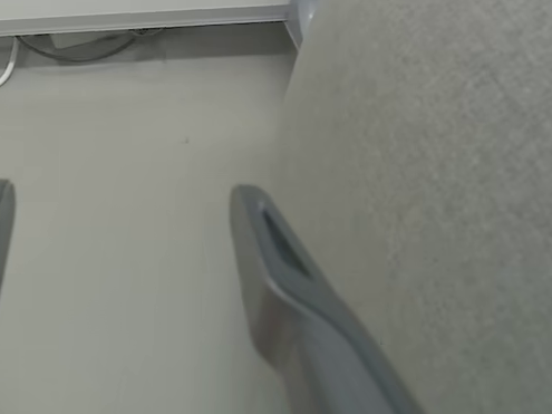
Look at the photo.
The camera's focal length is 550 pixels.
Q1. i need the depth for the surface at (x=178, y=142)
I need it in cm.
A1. 57.2 cm

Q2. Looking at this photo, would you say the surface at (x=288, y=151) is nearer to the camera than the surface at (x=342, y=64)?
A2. no

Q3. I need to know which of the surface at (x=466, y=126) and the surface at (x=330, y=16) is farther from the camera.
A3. the surface at (x=330, y=16)

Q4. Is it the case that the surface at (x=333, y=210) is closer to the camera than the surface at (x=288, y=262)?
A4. no

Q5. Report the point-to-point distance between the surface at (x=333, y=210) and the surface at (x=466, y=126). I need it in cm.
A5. 8.9 cm

